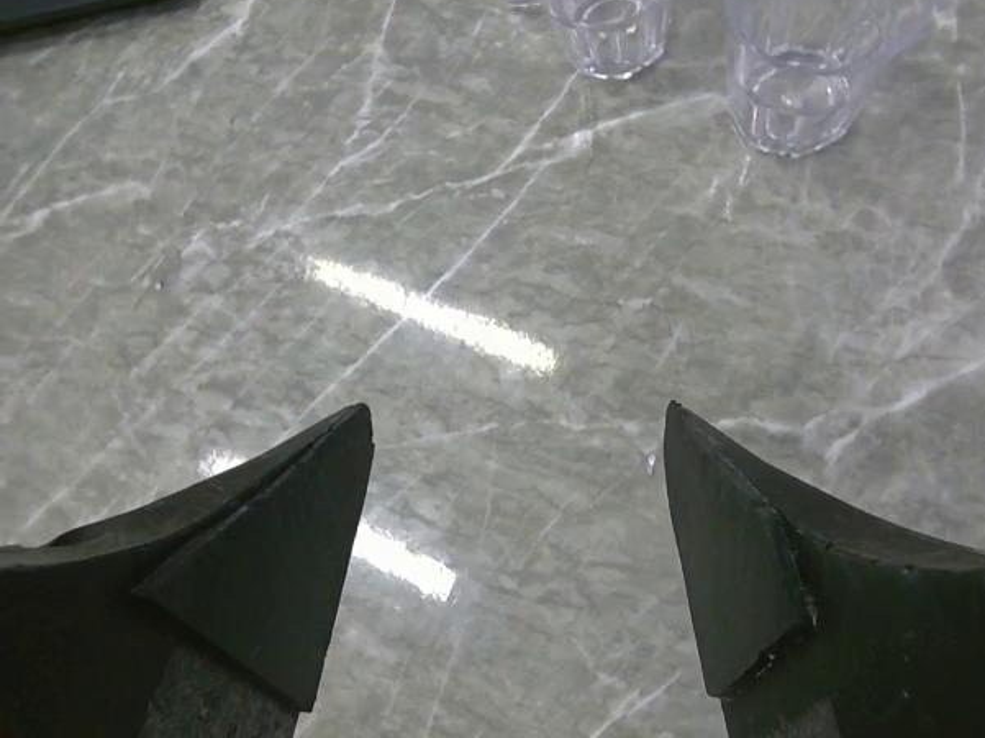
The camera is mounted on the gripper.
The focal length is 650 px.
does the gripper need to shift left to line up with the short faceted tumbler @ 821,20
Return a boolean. false
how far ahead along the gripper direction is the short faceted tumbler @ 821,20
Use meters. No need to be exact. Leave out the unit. 0.29
